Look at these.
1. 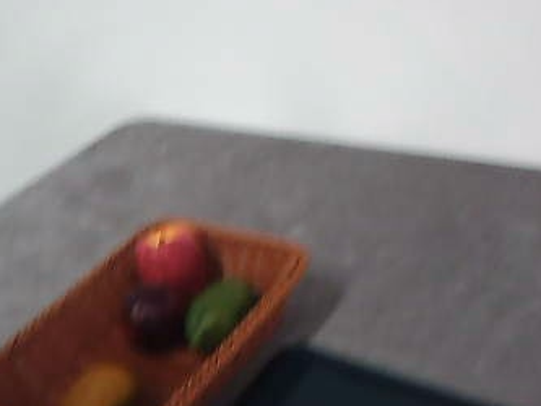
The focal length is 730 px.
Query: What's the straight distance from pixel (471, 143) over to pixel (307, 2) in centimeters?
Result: About 25.0 cm.
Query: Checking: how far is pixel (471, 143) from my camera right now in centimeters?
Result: About 87.7 cm from the camera.
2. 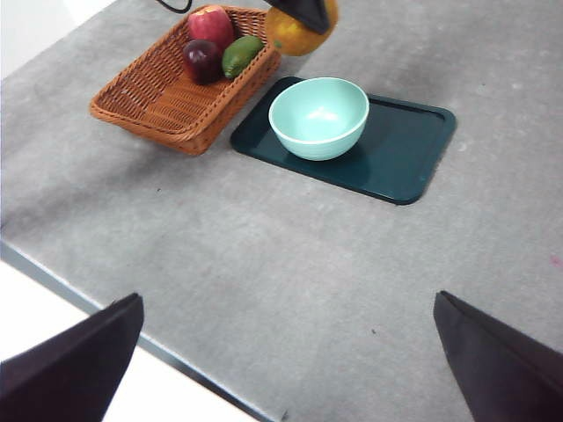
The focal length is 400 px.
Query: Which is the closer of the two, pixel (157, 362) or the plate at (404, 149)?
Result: pixel (157, 362)
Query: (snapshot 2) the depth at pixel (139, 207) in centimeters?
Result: 49.9 cm from the camera.
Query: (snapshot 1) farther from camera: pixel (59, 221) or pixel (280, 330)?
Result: Pixel (59, 221) is deeper.
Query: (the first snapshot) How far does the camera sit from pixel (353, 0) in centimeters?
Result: The depth is 84.7 cm.
